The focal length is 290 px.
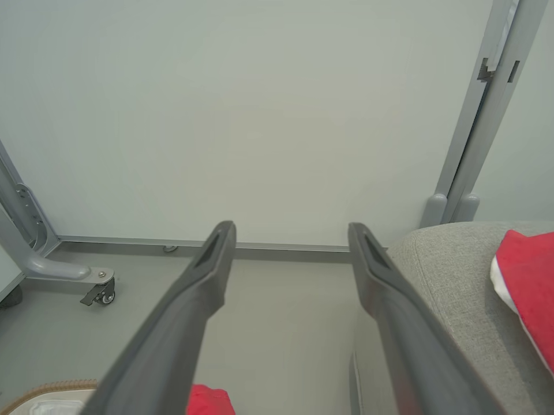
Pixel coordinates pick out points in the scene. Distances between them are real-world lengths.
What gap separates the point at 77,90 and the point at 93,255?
0.468 meters

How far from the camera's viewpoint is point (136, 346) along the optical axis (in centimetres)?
6.2

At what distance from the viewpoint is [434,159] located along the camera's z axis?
21.72 inches

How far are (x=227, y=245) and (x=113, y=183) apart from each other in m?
0.652

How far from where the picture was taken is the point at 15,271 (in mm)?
618

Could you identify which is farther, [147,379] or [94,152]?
[94,152]

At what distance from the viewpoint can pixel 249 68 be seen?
48.7 cm

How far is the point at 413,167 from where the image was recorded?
0.564 metres

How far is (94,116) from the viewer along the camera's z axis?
0.558 metres

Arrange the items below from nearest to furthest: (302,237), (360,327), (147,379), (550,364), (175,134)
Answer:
(147,379), (550,364), (360,327), (175,134), (302,237)

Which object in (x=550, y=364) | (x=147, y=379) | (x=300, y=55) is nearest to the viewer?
(x=147, y=379)

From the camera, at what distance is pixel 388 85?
48.4cm

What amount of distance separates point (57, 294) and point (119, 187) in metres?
0.316

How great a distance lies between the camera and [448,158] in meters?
0.547

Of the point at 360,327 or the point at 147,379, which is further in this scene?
the point at 360,327

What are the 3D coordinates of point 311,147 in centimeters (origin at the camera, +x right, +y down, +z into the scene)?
(6.9, -11.8, 55.9)

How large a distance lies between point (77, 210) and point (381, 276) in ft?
2.644

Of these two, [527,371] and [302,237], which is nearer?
[527,371]

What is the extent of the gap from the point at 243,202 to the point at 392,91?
371 mm

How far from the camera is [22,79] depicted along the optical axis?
524mm

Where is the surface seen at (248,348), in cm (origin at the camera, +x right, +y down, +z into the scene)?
(-5.6, 28.2, 56.5)

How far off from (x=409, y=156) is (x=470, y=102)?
0.135m

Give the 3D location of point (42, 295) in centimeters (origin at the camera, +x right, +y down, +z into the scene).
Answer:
(-57.7, 21.7, 68.9)
